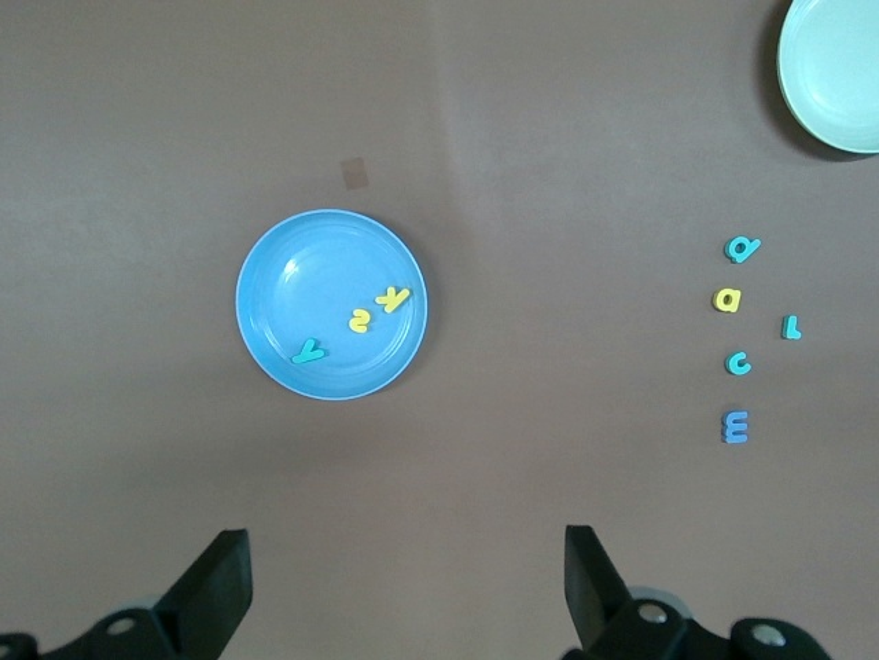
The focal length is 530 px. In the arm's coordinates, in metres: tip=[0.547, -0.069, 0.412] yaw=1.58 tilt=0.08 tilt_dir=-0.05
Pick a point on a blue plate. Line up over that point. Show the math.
Blue plate: pixel (312, 278)
Going straight down, the gripper lands at: (436, 327)
Error right in the image ≈ -0.129 m
Error up in the image ≈ 0.056 m
Image right, in the arm's axes = (cos(yaw), sin(yaw)) = (cos(1.58), sin(1.58)) = (-0.009, 1.000)
Image up, in the arm's axes = (-sin(yaw), cos(yaw)) = (-1.000, -0.009)
Move = error right * image right + error up * image up = -0.129 * (-0.009, 1.000) + 0.056 * (-1.000, -0.009) = (-0.055, -0.130) m
New position = tip + move = (0.547, -0.069) + (-0.055, -0.130) = (0.492, -0.199) m
Length of the move = sqrt((-0.055)^2 + (-0.130)^2) = 0.141 m
Lined up before the move (within 0.02 m)? 0.141 >= 0.02, so no
